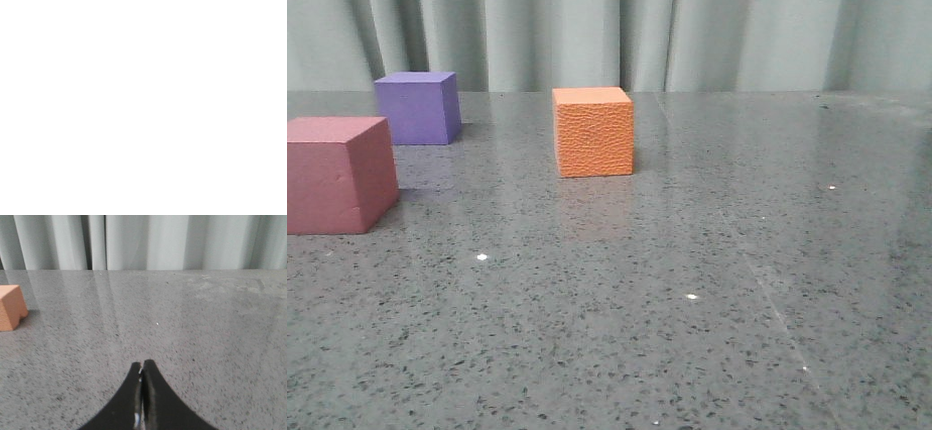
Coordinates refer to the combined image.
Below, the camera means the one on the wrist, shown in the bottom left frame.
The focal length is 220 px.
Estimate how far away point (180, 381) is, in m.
0.261
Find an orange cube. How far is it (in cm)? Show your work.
Location: (11, 306)
Edges: (14, 285), (14, 329)
Span in pixels = 329 - 285 = 44 px
Real span ≈ 7.7 cm
Depth = focal length * real span / span in pixels = 220 * 7.7 / 44 = 38.5 cm
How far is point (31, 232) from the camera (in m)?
0.643
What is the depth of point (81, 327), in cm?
37.6
